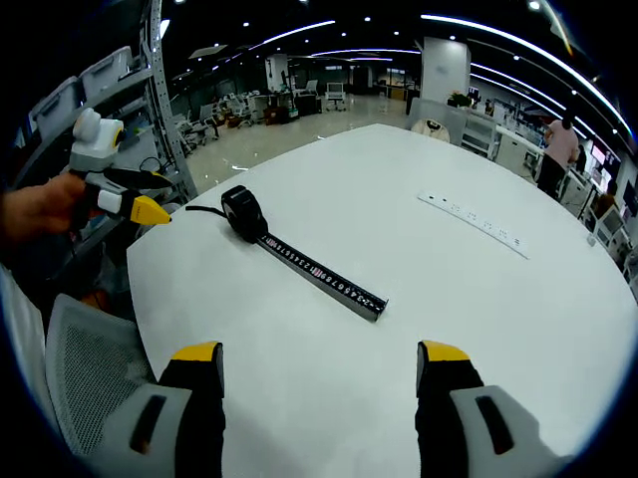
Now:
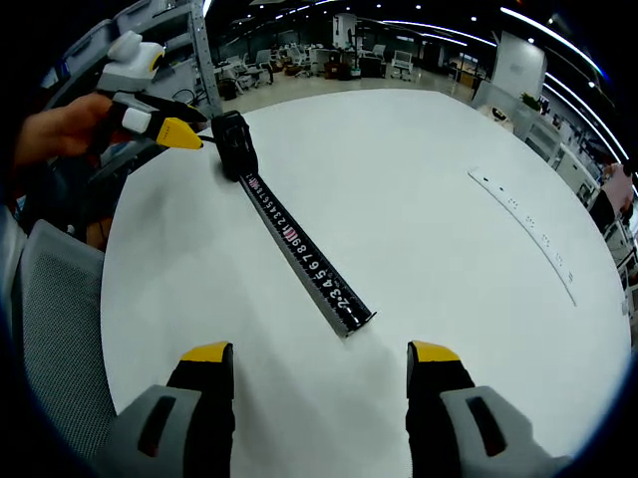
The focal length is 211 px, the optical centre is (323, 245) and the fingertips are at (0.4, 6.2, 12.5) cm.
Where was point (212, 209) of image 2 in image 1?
[244, 268]
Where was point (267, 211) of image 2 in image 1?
[293, 261]
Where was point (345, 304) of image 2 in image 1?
[368, 302]
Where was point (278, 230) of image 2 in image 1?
[307, 272]
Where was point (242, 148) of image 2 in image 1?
[257, 218]
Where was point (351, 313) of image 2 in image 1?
[373, 306]
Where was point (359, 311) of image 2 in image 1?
[377, 303]
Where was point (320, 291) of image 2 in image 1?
[351, 299]
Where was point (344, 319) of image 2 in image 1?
[371, 309]
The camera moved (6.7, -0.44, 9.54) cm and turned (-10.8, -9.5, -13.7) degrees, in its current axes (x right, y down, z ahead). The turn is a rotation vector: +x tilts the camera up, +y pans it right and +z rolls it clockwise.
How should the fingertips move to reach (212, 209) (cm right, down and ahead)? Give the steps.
Same point in image 1: (244, 268)
Lens distortion: too large to triangulate
Depth ≈ 23.1 cm
Right of the camera ≈ -13.6 cm
Down from the camera ≈ -4.4 cm
Offset = (right, down, depth) - fingertips = (-13.6, -4.4, 23.1) - (0.4, 6.2, 12.5) = (-14.0, -10.6, 10.6) cm
Would the fingertips close on that exact spot? no
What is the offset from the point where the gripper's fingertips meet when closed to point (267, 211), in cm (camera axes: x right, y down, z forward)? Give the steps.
Same point in image 1: (293, 261)
Lens distortion: small
With the camera's turn undone = (293, 261) rotated by (10.8, 9.5, 13.7) degrees = (330, 218)
Parallax in x = 330 - 267 = 63 px
Pixels from centre = 330 - 323 = 7 px
Depth = (focal length * move right - pixels from centre * move ahead) / parallax = (211 * 6.7 - 7 * 9.54) / 63 = (1413.7 - 66.78) / 63 = 1346.92 / 63 = 21.4 cm
Right of the camera ≈ -5.8 cm
Down from the camera ≈ -3.5 cm
Offset = (right, down, depth) - fingertips = (-5.8, -3.5, 21.4) - (0.4, 6.2, 12.5) = (-6.2, -9.7, 8.9) cm
Would the fingertips close on that exact spot? no
